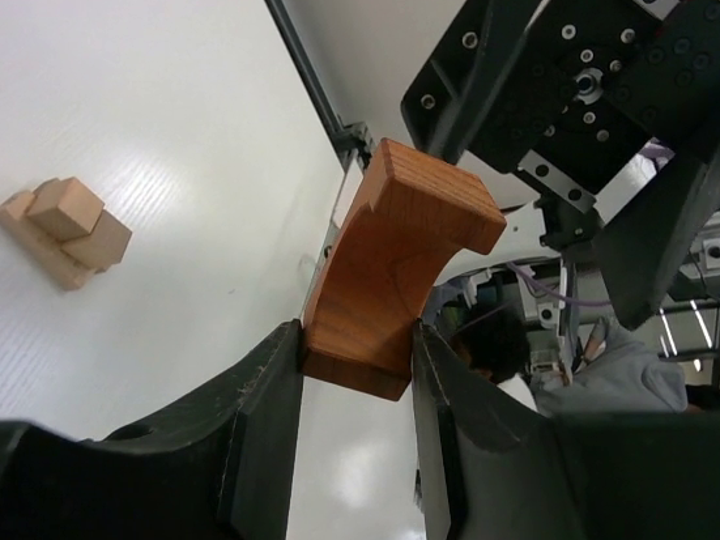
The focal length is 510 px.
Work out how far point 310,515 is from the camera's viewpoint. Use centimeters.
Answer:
63.3 centimeters.
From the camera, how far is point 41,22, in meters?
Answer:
0.405 meters.
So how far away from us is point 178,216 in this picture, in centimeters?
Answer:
51.4 centimeters.
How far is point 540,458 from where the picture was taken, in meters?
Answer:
0.039 meters.
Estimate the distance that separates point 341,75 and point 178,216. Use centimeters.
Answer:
63.9 centimeters.
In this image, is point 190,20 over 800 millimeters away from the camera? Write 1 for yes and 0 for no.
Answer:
0
